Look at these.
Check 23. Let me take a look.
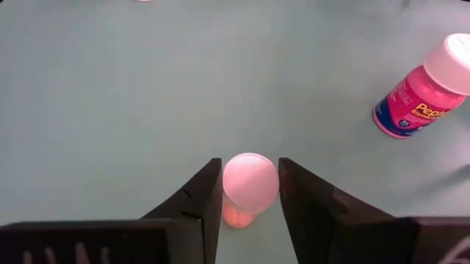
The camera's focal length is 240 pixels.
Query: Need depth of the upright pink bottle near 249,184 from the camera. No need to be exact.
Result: Roughly 99 mm
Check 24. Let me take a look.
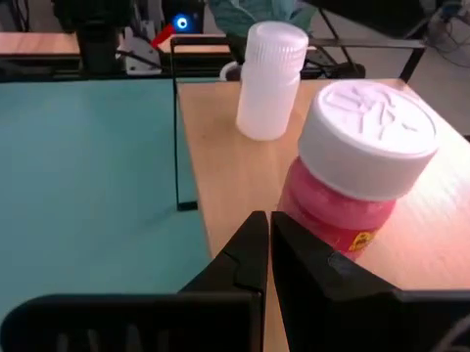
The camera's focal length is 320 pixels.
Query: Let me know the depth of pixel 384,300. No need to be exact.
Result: Roughly 40 mm
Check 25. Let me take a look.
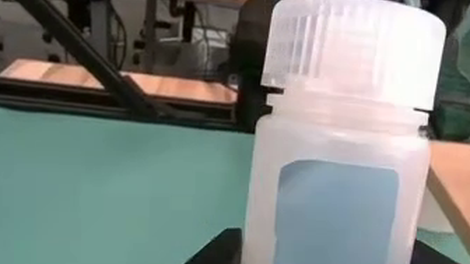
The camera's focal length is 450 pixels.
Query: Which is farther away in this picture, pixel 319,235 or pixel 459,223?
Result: Pixel 459,223
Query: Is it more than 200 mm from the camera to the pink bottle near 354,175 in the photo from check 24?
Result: Nope
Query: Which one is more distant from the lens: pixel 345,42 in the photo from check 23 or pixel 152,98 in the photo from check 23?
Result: Pixel 345,42 in the photo from check 23
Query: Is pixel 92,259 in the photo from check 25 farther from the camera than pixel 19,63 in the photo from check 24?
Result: Nope
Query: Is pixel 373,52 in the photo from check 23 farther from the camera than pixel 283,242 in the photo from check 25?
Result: Yep
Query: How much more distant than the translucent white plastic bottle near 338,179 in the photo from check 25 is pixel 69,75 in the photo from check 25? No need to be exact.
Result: Roughly 607 mm
